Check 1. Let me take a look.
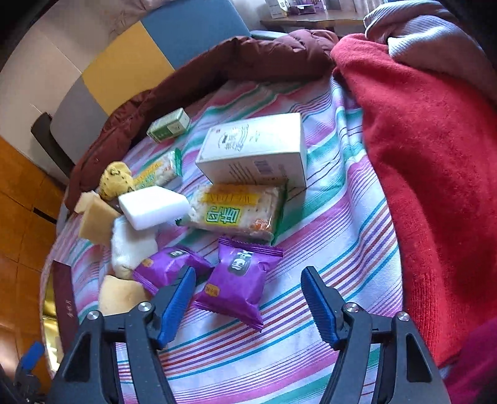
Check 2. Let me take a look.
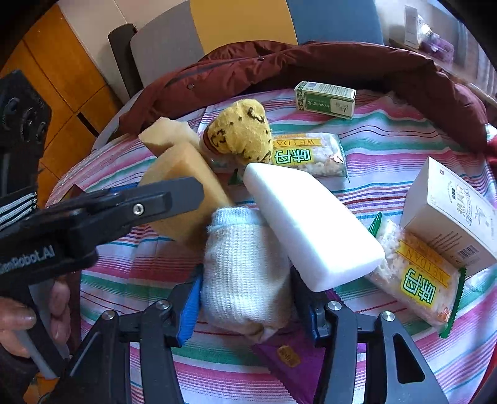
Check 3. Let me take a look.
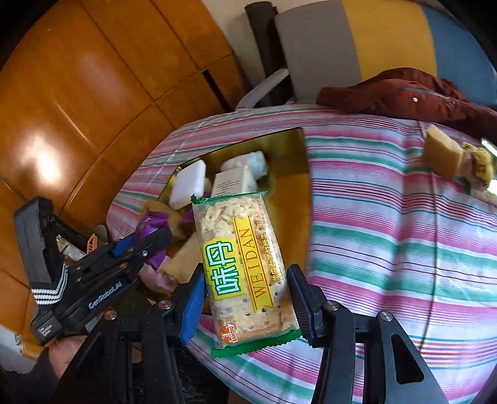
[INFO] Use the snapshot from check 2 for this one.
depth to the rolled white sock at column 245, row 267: 9.6 centimeters
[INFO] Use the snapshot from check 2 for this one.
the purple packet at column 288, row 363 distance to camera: 7.9 centimeters
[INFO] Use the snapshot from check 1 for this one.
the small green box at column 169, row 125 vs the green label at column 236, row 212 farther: The small green box
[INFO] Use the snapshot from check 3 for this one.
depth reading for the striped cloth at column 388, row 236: 18.0 centimeters
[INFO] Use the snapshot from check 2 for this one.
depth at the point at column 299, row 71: 22.6 centimeters
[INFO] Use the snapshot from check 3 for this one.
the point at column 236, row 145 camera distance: 33.4 centimeters
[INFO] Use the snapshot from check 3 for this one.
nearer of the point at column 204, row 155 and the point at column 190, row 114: The point at column 204, row 155
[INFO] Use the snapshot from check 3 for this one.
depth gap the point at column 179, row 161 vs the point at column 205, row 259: 41.1 centimeters
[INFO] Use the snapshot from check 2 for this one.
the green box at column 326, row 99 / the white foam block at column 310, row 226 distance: 17.8 centimeters
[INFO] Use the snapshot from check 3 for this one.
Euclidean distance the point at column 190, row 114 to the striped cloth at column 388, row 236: 112.3 centimeters
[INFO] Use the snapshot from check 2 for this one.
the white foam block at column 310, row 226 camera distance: 8.6 centimeters
